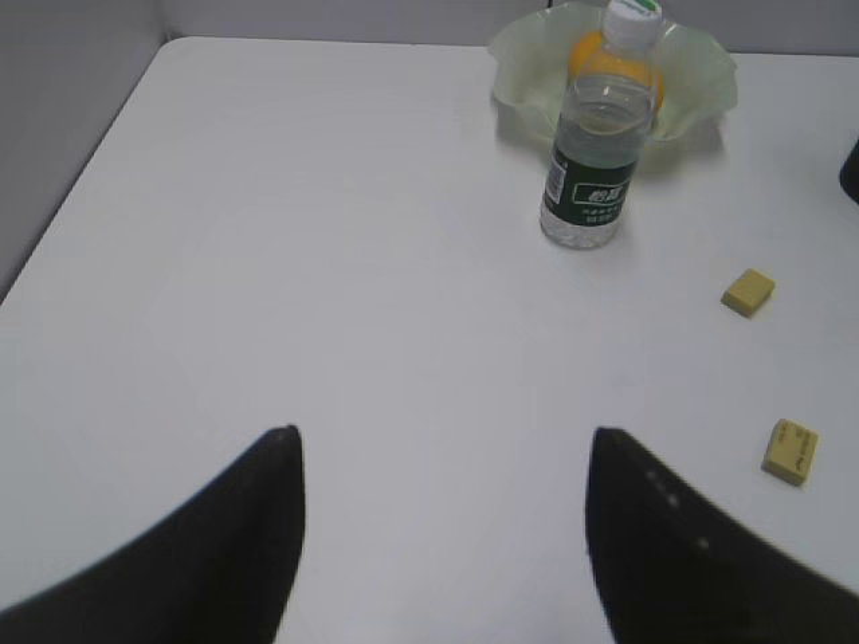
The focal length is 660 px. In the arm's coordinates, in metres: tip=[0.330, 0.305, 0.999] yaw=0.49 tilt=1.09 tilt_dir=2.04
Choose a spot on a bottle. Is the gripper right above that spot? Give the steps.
Bottle: at (599, 148)
Going straight down, the gripper lands: below the image
Error right in the image: about 0.112 m
Error up in the image: about 0.302 m
Image right, in the arm's axes = (cos(yaw), sin(yaw)) = (cos(0.49), sin(0.49)) = (0.882, 0.471)
Image up, in the arm's axes = (-sin(yaw), cos(yaw)) = (-0.471, 0.882)
Move = error right * image right + error up * image up = 0.112 * (0.882, 0.471) + 0.302 * (-0.471, 0.882) = (-0.043, 0.319) m
Target = tip + move = (0.330, 0.305) + (-0.043, 0.319) = (0.287, 0.624) m
Length of the move = sqrt((-0.043)^2 + 0.319^2) = 0.322 m
Lined up (within 0.02 m)? 0.322 >= 0.02, so no
